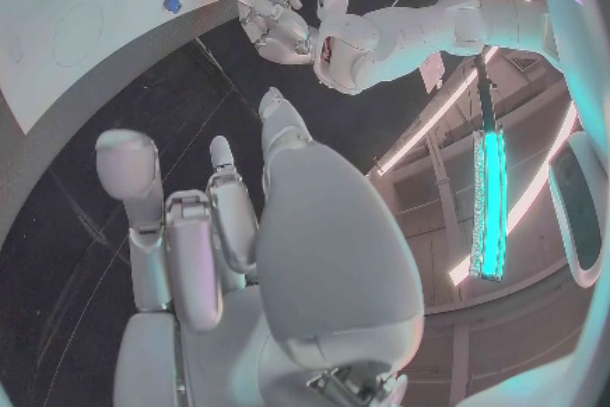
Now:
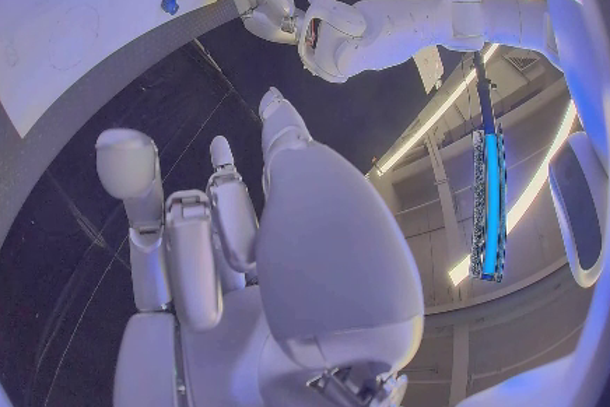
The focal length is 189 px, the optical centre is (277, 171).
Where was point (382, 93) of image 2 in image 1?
[383, 92]
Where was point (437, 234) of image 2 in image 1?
[437, 234]
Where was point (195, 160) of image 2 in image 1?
[195, 159]
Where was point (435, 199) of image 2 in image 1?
[436, 199]
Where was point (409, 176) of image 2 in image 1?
[410, 176]
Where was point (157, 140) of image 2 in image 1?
[158, 140]
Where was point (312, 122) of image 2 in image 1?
[313, 121]
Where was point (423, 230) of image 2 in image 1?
[423, 230]
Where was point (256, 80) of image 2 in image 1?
[257, 79]
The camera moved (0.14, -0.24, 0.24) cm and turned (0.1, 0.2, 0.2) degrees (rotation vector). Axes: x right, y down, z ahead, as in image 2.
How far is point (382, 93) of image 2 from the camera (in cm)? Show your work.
In image 1: (383, 92)
Lens distortion: too large to triangulate
Depth ≈ 104.4 cm
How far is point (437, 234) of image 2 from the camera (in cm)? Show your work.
In image 1: (437, 234)
Lens distortion: too large to triangulate
Depth ≈ 220.5 cm
